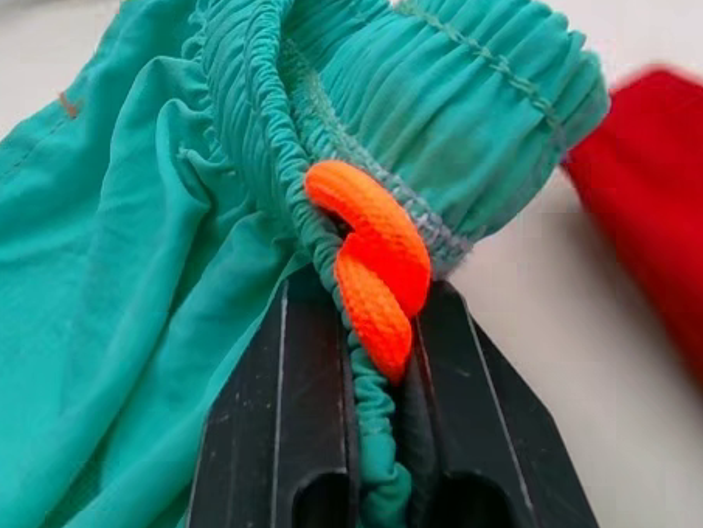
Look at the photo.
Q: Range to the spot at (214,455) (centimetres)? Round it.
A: About 6 cm.
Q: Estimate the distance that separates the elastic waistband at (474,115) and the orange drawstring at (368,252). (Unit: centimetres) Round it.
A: About 2 cm.
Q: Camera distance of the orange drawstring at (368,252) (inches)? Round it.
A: About 3 in.
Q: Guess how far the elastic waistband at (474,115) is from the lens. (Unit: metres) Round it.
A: About 0.08 m.
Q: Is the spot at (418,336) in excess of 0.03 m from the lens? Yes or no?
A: Yes.
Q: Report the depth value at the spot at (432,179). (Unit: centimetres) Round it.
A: About 8 cm.
